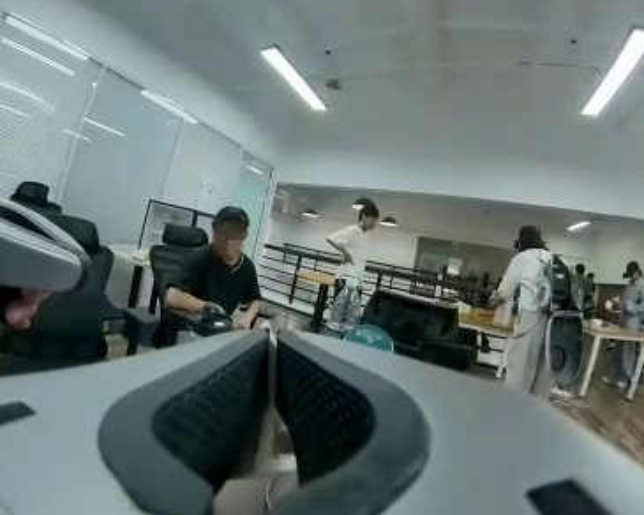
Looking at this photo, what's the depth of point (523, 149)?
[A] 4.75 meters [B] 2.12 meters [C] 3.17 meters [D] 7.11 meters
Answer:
C
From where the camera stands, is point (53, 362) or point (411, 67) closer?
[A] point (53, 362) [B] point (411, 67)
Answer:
A
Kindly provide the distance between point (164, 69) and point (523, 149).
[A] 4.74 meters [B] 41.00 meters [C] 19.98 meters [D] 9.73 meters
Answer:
A
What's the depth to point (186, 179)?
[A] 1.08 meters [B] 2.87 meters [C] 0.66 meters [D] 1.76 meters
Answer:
B
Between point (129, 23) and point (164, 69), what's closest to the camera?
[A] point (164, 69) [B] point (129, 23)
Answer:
B
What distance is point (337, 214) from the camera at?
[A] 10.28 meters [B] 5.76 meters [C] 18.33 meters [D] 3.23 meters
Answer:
B
